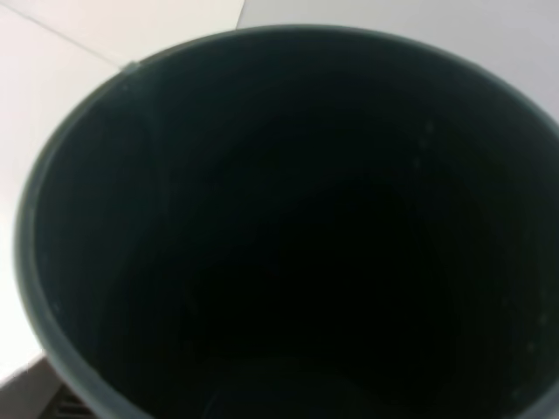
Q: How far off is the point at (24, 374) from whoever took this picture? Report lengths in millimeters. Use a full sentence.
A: The point at (24, 374) appears at a camera distance of 85 millimeters.
